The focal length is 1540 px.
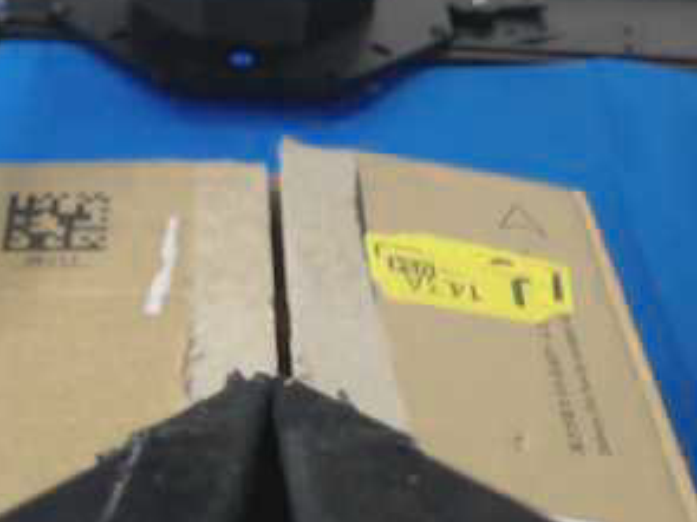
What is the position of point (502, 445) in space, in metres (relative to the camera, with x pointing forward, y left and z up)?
(0.386, -0.039, -0.046)

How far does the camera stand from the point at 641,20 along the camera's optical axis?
872 millimetres

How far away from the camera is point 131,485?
4.52 inches

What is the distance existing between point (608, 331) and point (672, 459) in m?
0.054

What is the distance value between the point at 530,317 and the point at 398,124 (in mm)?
318

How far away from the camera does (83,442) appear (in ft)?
1.227

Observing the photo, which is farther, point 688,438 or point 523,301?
point 688,438

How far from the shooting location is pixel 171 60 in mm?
735

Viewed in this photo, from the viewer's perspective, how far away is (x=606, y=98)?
30.84 inches

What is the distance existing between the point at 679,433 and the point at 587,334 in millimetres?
153

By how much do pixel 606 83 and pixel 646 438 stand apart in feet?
1.386

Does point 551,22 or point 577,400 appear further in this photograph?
point 551,22

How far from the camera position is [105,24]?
0.759 metres

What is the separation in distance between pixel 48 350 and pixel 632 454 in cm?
15.4

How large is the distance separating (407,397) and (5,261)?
0.409 feet

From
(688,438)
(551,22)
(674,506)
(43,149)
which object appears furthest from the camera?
(551,22)

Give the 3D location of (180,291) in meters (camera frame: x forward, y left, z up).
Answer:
(0.427, 0.047, -0.009)

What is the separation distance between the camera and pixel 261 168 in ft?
1.567

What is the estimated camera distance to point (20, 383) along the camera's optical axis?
39.1 cm

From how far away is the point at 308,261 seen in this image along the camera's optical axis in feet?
1.421

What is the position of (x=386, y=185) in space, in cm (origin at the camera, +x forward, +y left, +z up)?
(47.5, -1.2, 2.3)

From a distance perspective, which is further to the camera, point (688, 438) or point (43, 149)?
point (43, 149)

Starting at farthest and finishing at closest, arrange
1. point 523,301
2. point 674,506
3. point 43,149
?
point 43,149 > point 523,301 > point 674,506
